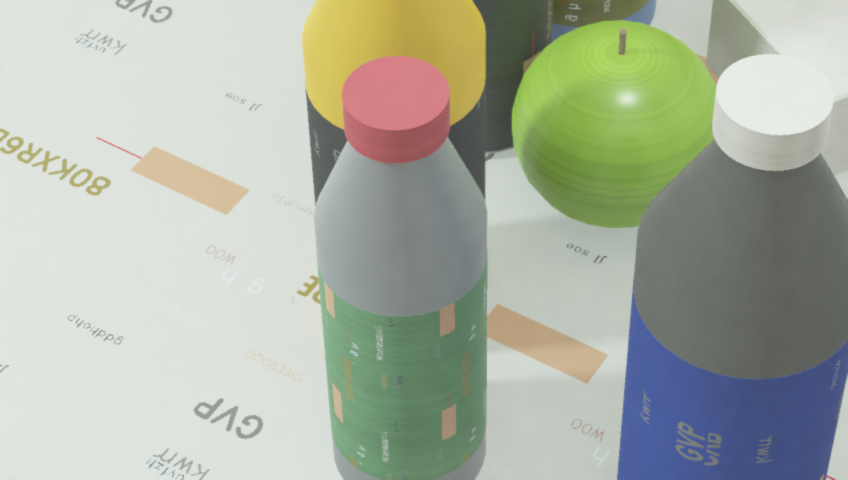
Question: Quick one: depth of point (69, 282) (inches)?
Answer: Around 30.0 inches.

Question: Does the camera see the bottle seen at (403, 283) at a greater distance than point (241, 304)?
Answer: No

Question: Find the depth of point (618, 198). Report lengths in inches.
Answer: Its depth is about 29.0 inches.

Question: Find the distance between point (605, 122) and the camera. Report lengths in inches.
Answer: About 28.5 inches from the camera.

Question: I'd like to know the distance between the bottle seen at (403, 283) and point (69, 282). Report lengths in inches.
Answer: Approximately 7.7 inches.

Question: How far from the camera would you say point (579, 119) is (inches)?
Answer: Somewhere near 28.6 inches.

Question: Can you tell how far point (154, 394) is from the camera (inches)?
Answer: Close to 28.6 inches.

